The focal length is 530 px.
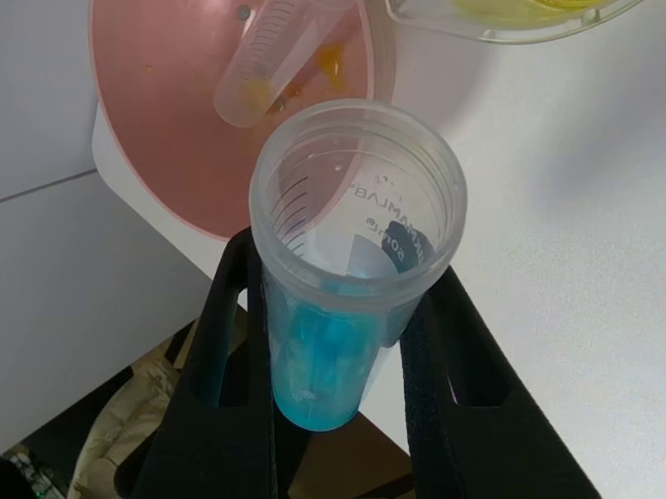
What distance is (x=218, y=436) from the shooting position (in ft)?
0.241

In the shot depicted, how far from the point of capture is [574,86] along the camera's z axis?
0.230 m

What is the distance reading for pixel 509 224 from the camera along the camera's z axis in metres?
0.265

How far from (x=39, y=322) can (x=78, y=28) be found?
0.963ft

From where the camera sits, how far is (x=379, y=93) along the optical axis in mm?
192

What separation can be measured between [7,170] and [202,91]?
16.0 centimetres

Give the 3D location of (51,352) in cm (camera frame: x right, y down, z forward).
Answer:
(-30.2, 11.0, 54.1)

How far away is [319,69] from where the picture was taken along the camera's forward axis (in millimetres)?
265

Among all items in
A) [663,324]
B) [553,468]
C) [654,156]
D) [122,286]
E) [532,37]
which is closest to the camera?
[553,468]

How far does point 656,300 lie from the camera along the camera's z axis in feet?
0.801

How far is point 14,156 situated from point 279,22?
0.206m

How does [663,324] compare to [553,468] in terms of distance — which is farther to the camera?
[663,324]

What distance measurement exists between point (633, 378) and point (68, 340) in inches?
20.67

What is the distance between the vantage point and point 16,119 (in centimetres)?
31.8

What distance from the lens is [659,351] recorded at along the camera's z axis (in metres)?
0.251

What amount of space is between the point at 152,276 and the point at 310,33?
1.477 feet

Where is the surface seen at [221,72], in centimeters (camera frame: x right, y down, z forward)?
(-6.1, -9.6, 28.4)

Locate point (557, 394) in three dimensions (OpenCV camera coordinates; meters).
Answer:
(0.116, 0.075, 0.285)

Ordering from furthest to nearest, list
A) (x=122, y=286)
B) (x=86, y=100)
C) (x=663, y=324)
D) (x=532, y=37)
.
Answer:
(x=122, y=286), (x=86, y=100), (x=663, y=324), (x=532, y=37)

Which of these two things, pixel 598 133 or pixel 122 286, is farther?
pixel 122 286

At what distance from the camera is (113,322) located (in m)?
0.624

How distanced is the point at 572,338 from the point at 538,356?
0.020m

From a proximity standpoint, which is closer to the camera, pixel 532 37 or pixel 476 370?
pixel 476 370
